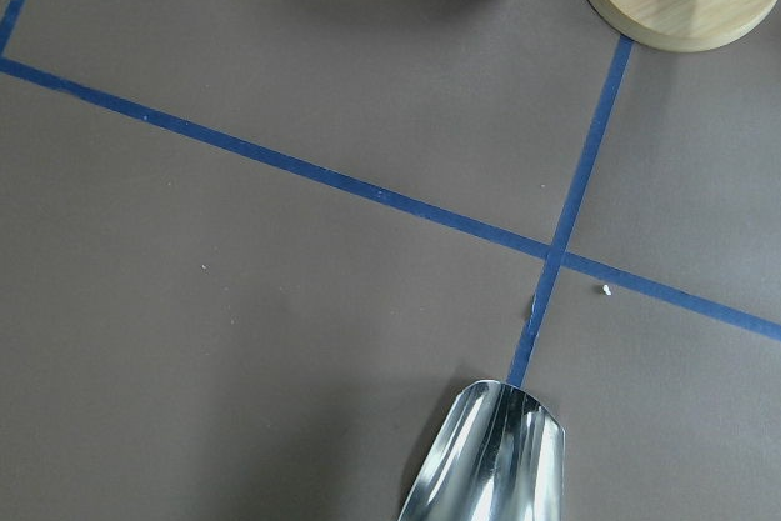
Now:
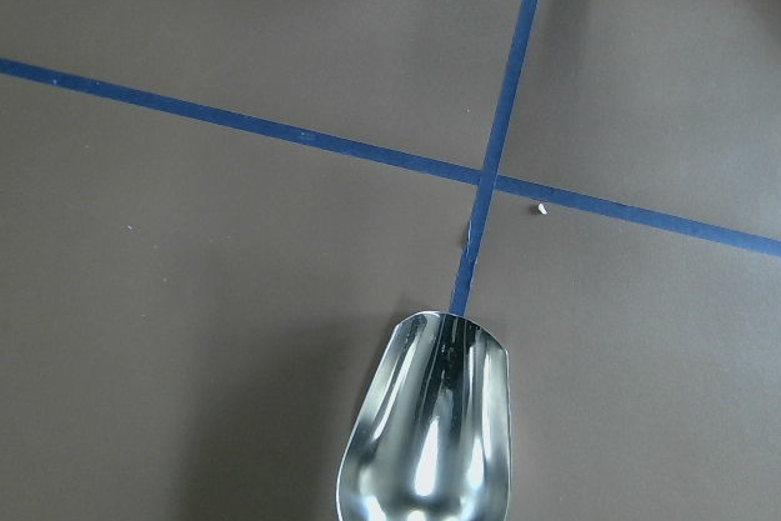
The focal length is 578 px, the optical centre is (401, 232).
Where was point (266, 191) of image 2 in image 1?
[340, 245]
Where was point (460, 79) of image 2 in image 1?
[538, 154]
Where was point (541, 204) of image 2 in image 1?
[606, 284]
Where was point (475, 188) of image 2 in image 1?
[542, 262]
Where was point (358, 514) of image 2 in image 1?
out of view
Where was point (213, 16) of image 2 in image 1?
[304, 70]
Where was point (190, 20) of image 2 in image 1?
[282, 71]
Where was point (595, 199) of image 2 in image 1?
[659, 285]
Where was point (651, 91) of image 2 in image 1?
[722, 185]
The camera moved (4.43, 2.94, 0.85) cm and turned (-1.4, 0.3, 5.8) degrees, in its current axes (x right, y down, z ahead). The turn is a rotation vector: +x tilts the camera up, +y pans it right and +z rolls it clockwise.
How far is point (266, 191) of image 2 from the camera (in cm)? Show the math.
Match in image 1: (340, 245)
Lens distortion: small
Without the rotation = (340, 245) rotated by (1.4, -0.3, -5.8) degrees = (338, 237)
Disparity in x = 338 - 266 = 72 px
Pixels from centre = 338 - 401 = -63 px
Depth = (focal length * move right - pixels from centre * move ahead) / disparity = (578 * 4.43 - (-63) * 0.85) / 72 = (2560.54 - (-53.55)) / 72 = 2614.09 / 72 = 36.3 cm
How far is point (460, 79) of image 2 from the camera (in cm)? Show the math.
Match in image 1: (538, 154)
Lens distortion: small
Without the rotation = (538, 154) rotated by (1.4, -0.3, -5.8) degrees = (526, 126)
Disparity in x = 526 - 460 = 66 px
Pixels from centre = 526 - 401 = 125 px
Depth = (focal length * move right - pixels from centre * move ahead) / disparity = (578 * 4.43 - 125 * 0.85) / 66 = (2560.54 - 106.25) / 66 = 2454.29 / 66 = 37.2 cm
